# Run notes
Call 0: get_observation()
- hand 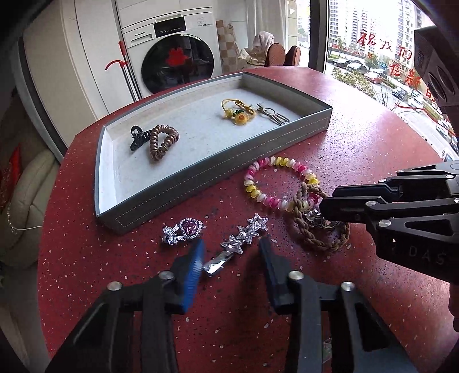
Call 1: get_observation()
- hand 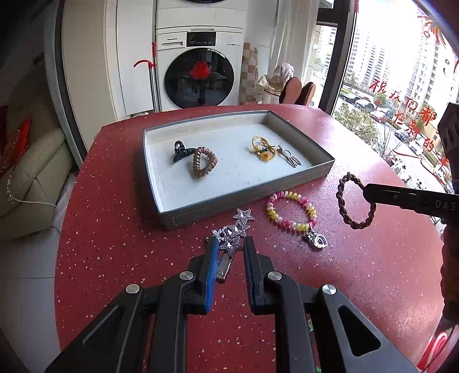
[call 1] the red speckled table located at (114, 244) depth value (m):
0.18
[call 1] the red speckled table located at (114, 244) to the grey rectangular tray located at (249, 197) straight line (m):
0.18
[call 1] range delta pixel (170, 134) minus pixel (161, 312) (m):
0.26
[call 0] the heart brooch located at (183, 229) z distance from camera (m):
0.13
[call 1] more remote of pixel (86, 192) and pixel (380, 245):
pixel (86, 192)
